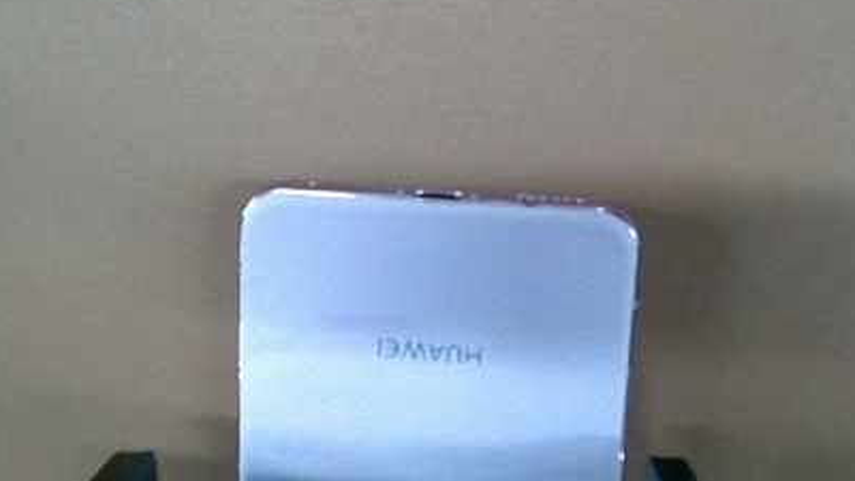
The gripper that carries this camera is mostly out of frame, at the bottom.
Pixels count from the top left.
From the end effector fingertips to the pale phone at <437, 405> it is 0.7 inches.
